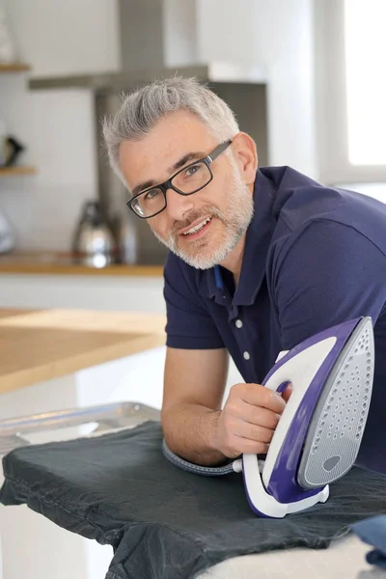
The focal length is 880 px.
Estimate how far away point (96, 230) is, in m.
3.986
